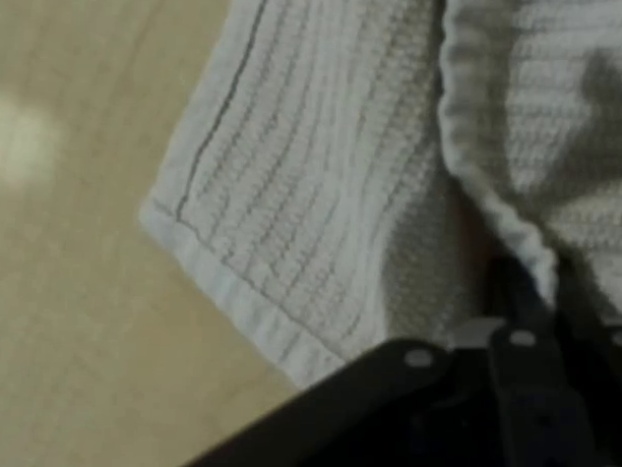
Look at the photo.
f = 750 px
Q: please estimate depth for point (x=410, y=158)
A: Depth: 6.2in.
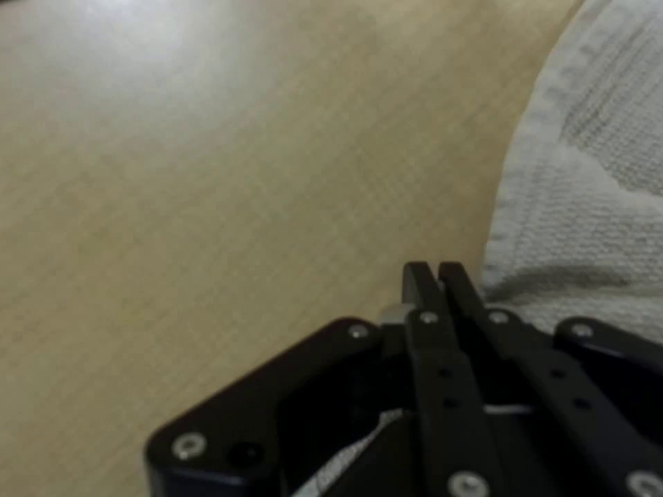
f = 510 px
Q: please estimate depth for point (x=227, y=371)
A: Depth: 6.9in.
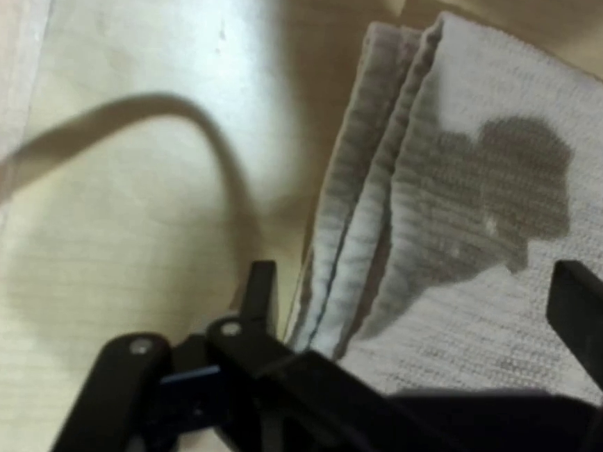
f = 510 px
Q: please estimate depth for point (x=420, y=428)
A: Depth: 3.0in.
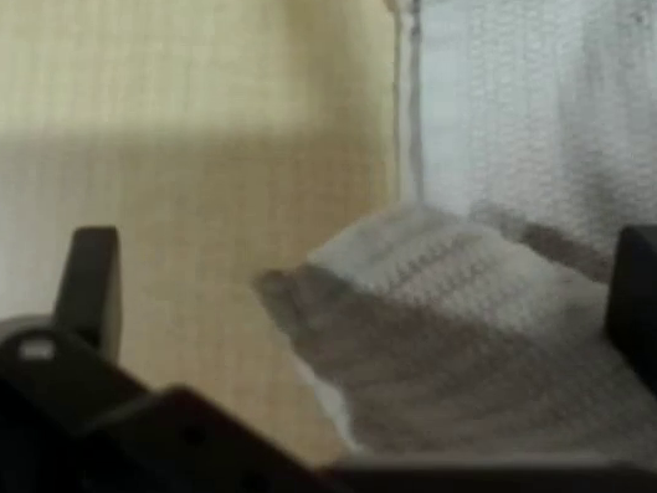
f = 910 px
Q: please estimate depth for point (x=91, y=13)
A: Depth: 8.3in.
